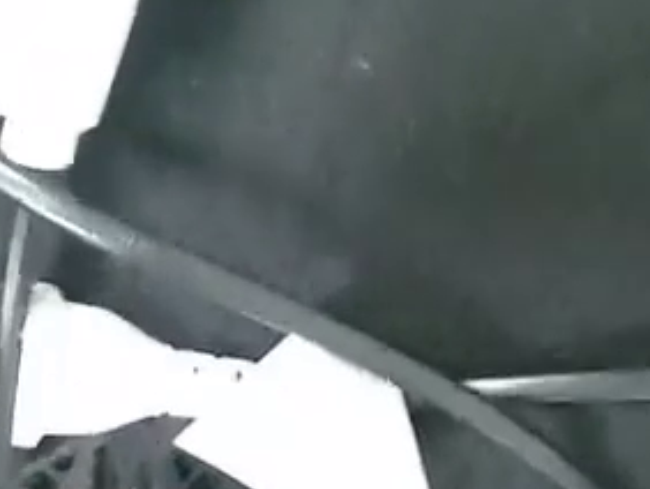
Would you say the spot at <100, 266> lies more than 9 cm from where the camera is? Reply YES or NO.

YES

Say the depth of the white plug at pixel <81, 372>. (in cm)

16.0 cm

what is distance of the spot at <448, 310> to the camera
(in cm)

17.1 cm

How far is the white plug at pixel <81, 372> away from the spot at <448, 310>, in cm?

5.9 cm

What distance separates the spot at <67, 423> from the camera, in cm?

16.1 cm

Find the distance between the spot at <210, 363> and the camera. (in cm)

16.7 cm

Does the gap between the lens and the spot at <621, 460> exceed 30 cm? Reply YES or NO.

NO

